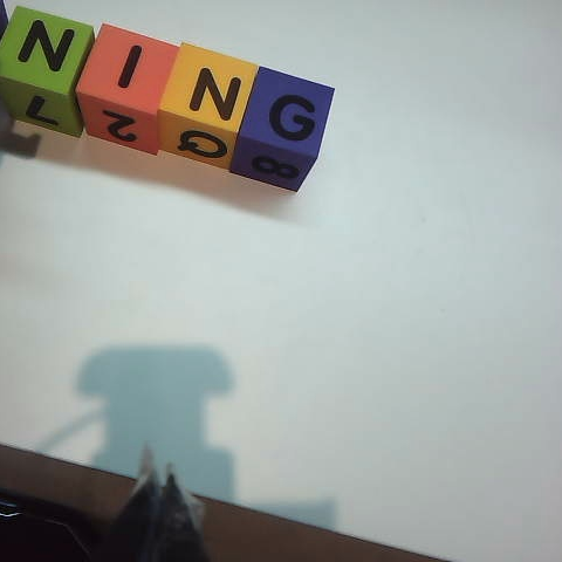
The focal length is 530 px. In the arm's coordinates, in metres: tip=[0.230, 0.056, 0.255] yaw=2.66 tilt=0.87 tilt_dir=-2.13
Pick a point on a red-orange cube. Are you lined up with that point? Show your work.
Red-orange cube: pixel (122, 84)
Where the gripper would land, going straight down: (164, 461)
Gap right in the picture ≈ -0.035 m
Gap up in the picture ≈ 0.219 m
Picture right, in the arm's axes = (cos(yaw), sin(yaw)) = (cos(2.66), sin(2.66)) = (-0.886, 0.463)
Picture up, in the arm's axes = (-sin(yaw), cos(yaw)) = (-0.463, -0.886)
Move = gap right × picture right + gap up × picture up = -0.035 × (-0.886, 0.463) + 0.219 × (-0.463, -0.886) = (-0.070, -0.210) m
Target = tip + move = (0.230, 0.056) + (-0.070, -0.210) = (0.160, -0.154) m
Length of the move = √((-0.070)² + (-0.210)²) = 0.221 m
Lined up (within 0.02 m)? 0.221 ≥ 0.02, so no
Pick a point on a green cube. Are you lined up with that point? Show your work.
Green cube: pixel (41, 55)
Where the gripper would land, going straight down: (164, 461)
Gap right in the picture ≈ -0.085 m
Gap up in the picture ≈ 0.234 m
Picture right, in the arm's axes = (cos(yaw), sin(yaw)) = (cos(2.66), sin(2.66)) = (-0.886, 0.463)
Picture up, in the arm's axes = (-sin(yaw), cos(yaw)) = (-0.463, -0.886)
Move = gap right × picture right + gap up × picture up = -0.085 × (-0.886, 0.463) + 0.234 × (-0.463, -0.886) = (-0.033, -0.247) m
Target = tip + move = (0.230, 0.056) + (-0.033, -0.247) = (0.197, -0.191) m
Length of the move = √((-0.033)² + (-0.247)²) = 0.249 m
Lined up (within 0.02 m)? 0.249 ≥ 0.02, so no
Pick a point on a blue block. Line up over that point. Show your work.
Blue block: pixel (280, 135)
Where the gripper would land, going straight down: (164, 461)
Gap right in the picture ≈ 0.063 m
Gap up in the picture ≈ 0.193 m
Picture right, in the arm's axes = (cos(yaw), sin(yaw)) = (cos(2.66), sin(2.66)) = (-0.886, 0.463)
Picture up, in the arm's axes = (-sin(yaw), cos(yaw)) = (-0.463, -0.886)
Move = gap right × picture right + gap up × picture up = 0.063 × (-0.886, 0.463) + 0.193 × (-0.463, -0.886) = (-0.145, -0.142) m
Target = tip + move = (0.230, 0.056) + (-0.145, -0.142) = (0.085, -0.086) m
Length of the move = √((-0.145)² + (-0.142)²) = 0.203 m
Lined up before the move (within 0.02 m)? 0.203 ≥ 0.02, so no
